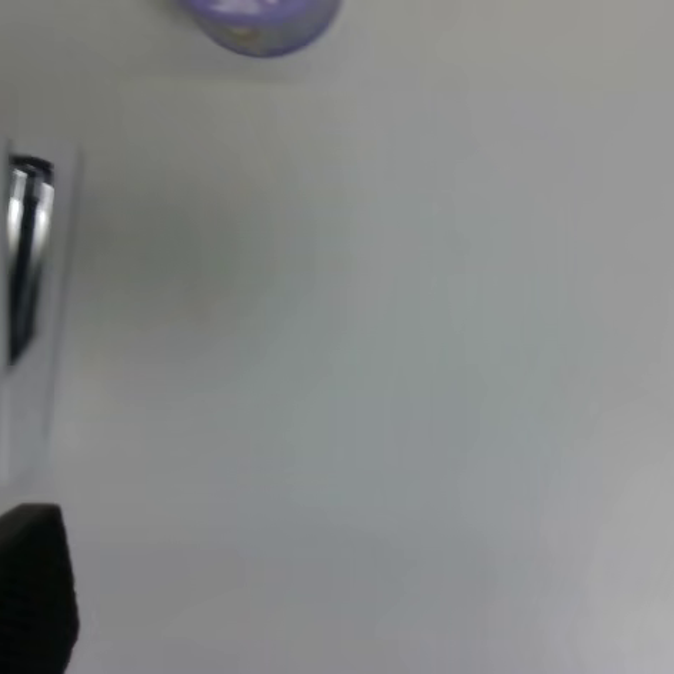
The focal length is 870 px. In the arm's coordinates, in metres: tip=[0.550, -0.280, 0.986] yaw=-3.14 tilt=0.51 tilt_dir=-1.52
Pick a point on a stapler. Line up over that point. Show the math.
Stapler: at (14, 307)
Spot straight below the gripper: (423, 484)
Error right in the image ≈ -0.142 m
Error up in the image ≈ 0.063 m
Image right, in the arm's axes = (cos(yaw), sin(yaw)) = (cos(-3.14), sin(-3.14)) = (-1.000, -0.002)
Image up, in the arm's axes = (-sin(yaw), cos(yaw)) = (0.002, -1.000)
Move = error right * image right + error up * image up = -0.142 * (-1.000, -0.002) + 0.063 * (0.002, -1.000) = (0.142, -0.063) m
Target = tip + move = (0.550, -0.280) + (0.142, -0.063) = (0.692, -0.343) m
Length of the move = sqrt(0.142^2 + (-0.063)^2) = 0.155 m
Lined up to begin with (within 0.02 m)? 0.155 >= 0.02, so no
